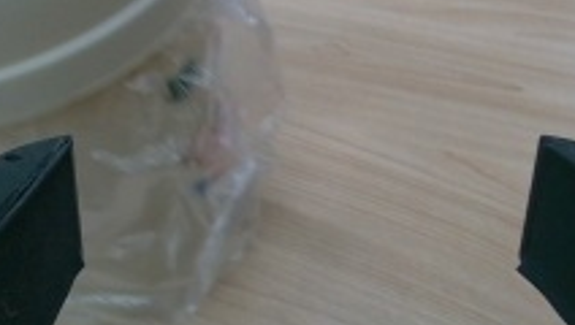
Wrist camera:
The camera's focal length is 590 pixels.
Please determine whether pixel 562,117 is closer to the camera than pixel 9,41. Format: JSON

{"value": false}

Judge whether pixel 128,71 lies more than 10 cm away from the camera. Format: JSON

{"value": true}

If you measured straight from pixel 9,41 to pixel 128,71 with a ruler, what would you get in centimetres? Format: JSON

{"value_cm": 3.2}

